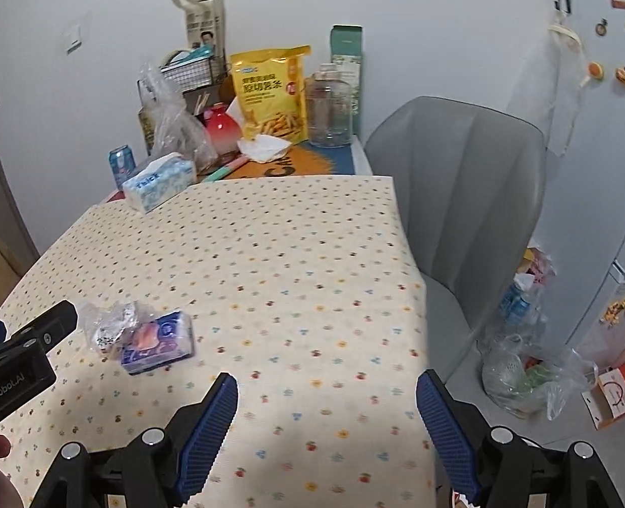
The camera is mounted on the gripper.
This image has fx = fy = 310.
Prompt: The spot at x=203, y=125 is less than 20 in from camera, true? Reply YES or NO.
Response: NO

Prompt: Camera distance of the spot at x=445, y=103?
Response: 700 mm

